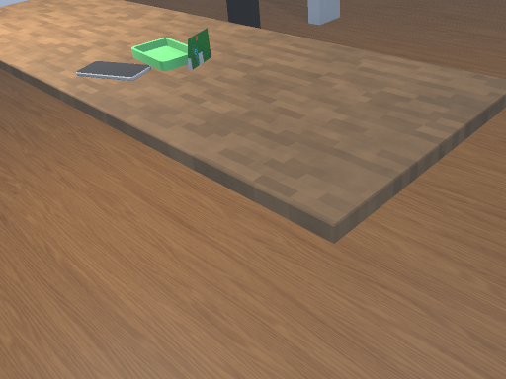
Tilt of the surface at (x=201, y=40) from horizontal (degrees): 90
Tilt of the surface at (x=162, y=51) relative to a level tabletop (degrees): 2
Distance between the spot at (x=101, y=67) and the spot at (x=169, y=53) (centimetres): 16.0
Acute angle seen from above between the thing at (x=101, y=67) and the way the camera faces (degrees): 63
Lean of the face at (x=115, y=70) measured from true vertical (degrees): 89
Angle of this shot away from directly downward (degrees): 56
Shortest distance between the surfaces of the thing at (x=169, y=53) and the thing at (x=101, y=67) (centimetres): 0.9
